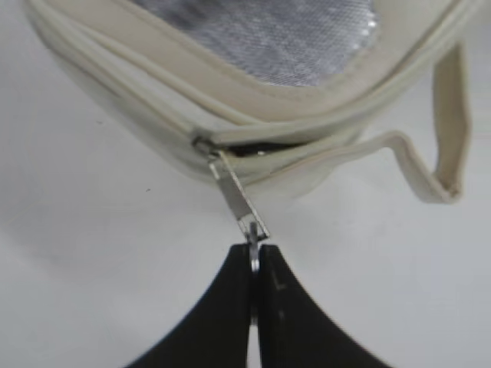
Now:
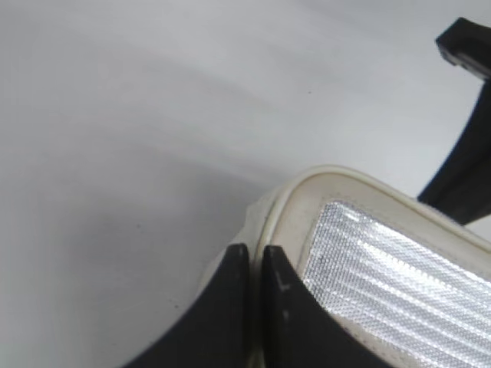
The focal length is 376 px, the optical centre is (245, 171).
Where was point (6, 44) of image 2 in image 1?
out of view
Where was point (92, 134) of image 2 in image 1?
out of view
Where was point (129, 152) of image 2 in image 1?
out of view
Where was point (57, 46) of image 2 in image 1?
out of view
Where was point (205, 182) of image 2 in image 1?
out of view
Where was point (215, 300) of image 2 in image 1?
on the gripper
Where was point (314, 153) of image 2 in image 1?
out of view
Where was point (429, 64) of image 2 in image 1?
out of view
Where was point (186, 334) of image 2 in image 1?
on the gripper
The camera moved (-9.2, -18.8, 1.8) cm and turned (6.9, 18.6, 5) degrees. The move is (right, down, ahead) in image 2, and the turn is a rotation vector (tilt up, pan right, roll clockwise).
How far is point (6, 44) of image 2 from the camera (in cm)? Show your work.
In image 1: out of view, so can't triangulate
Depth: about 26.8 cm
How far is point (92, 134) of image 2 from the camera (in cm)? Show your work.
In image 1: out of view, so can't triangulate
Depth: about 25.8 cm
